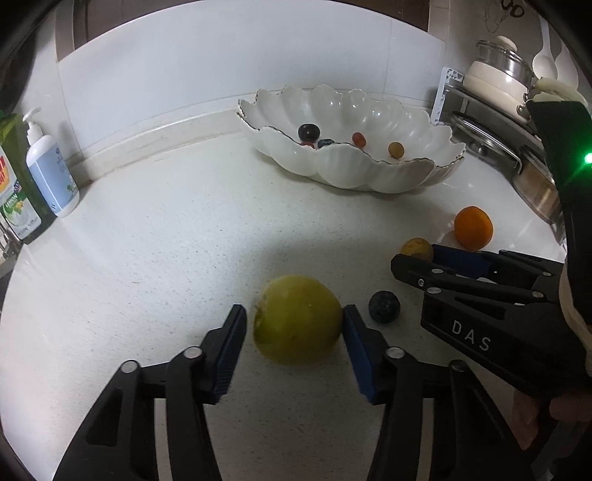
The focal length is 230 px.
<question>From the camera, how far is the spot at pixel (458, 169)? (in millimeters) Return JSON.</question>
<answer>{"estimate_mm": 294}</answer>
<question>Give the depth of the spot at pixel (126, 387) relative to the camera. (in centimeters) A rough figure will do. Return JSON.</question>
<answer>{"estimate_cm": 5}</answer>
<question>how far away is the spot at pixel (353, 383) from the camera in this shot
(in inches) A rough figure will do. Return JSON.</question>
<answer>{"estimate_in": 5}</answer>
